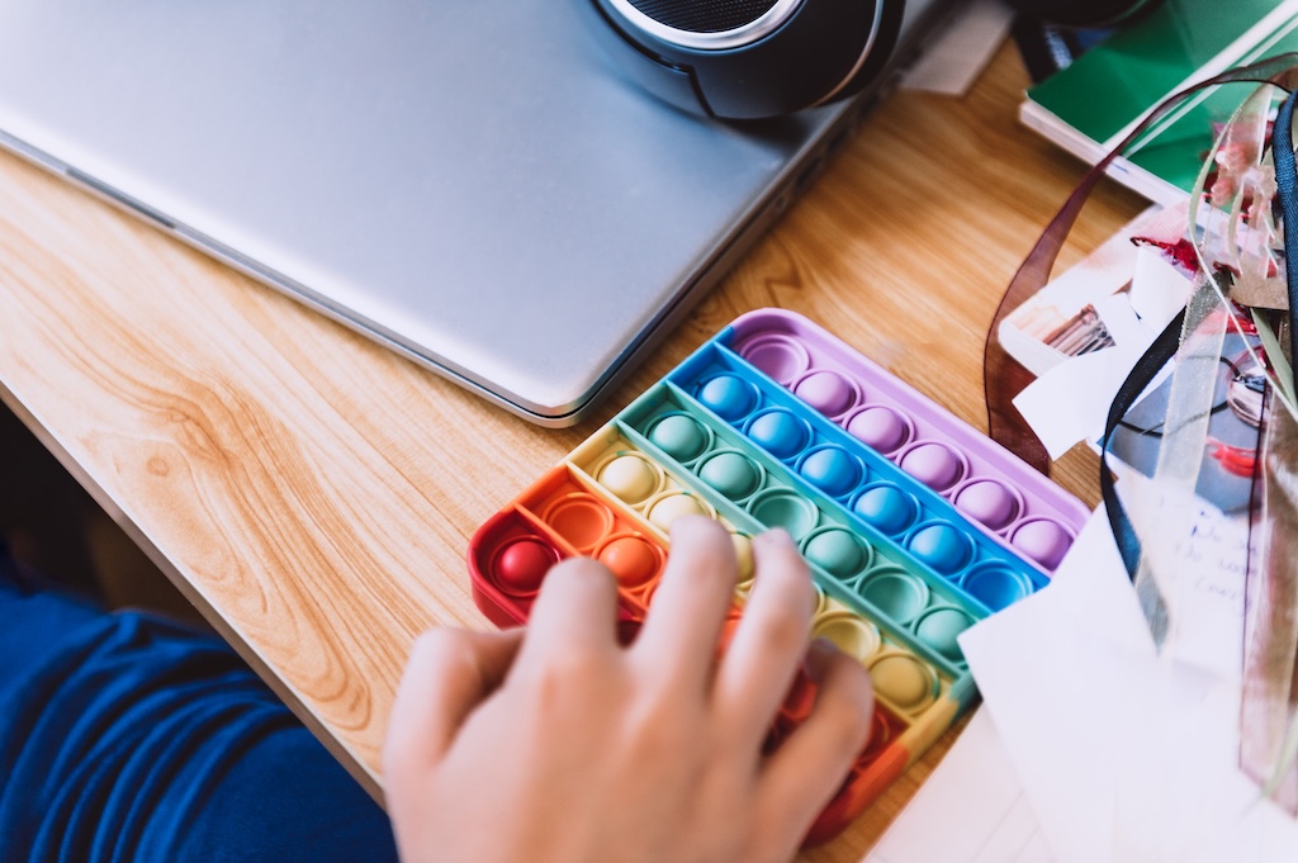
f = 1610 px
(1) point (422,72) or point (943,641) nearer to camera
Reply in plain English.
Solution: It looks like point (943,641) is nearer.
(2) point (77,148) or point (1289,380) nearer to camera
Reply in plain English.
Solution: It looks like point (1289,380) is nearer.
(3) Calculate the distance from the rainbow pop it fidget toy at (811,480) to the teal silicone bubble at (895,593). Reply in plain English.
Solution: 3.5 centimetres or so.
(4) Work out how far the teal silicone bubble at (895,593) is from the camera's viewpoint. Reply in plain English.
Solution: The depth is 39.0 centimetres.
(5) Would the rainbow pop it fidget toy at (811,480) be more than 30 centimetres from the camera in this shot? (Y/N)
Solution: Y
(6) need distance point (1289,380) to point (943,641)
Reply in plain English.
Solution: Looks like 10.4 centimetres.
